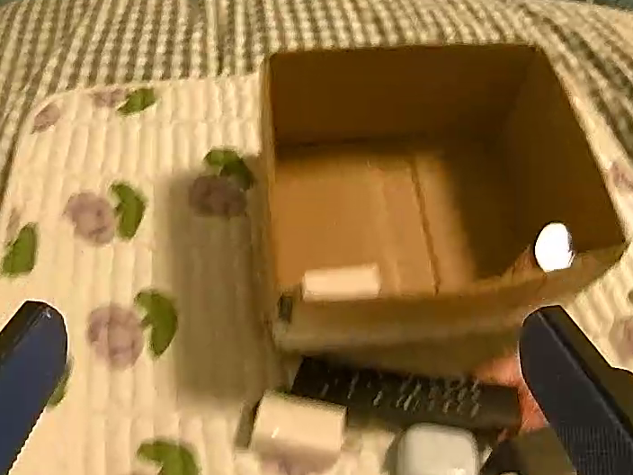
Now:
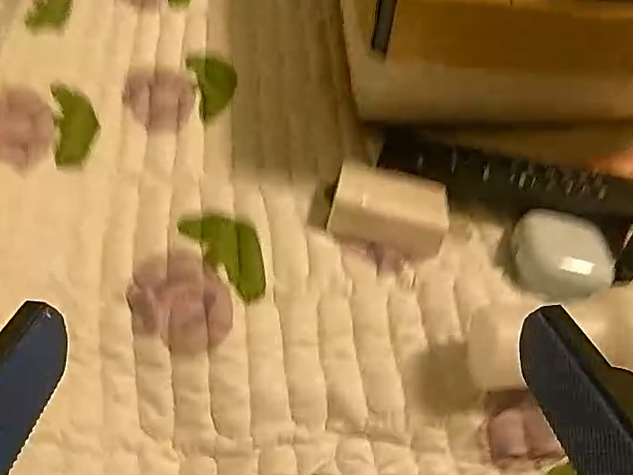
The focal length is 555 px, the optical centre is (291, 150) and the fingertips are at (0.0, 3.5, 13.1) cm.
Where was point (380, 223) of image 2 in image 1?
[288, 448]
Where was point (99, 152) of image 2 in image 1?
[72, 390]
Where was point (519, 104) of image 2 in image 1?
[409, 340]
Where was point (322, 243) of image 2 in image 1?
[245, 461]
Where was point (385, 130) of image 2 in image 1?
[300, 357]
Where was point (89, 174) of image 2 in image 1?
[66, 409]
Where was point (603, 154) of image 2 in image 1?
[488, 360]
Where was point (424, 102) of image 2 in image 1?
[329, 343]
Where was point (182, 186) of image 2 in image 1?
[138, 417]
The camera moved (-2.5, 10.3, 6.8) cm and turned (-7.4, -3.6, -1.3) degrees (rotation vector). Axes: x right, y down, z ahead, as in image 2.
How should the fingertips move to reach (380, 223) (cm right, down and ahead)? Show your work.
Match in image 1: (288, 448)
Lens distortion: too large to triangulate
Depth ≈ 24.0 cm
Right of the camera = (x - centre x) * depth / focal length = (380 - 291) * 24.0 / 555 = 3.8 cm
Down from the camera = (y - centre y) * depth / focal length = (223 - 150) * 24.0 / 555 = 3.2 cm
From the fingertips = (right, down, depth) - fingertips = (3.8, 3.2, 24.0) - (0.0, 3.5, 13.1) = (3.8, -0.3, 10.9) cm
Between the fingers? no
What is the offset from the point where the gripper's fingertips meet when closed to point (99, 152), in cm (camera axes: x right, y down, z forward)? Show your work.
Match in image 1: (72, 390)
Lens distortion: too large to triangulate
Depth ≈ 25.6 cm
Right of the camera ≈ -9.3 cm
Down from the camera ≈ 0.1 cm
From the fingertips = (right, down, depth) - fingertips = (-9.3, 0.1, 25.6) - (0.0, 3.5, 13.1) = (-9.3, -3.4, 12.5) cm
Between the fingers? no
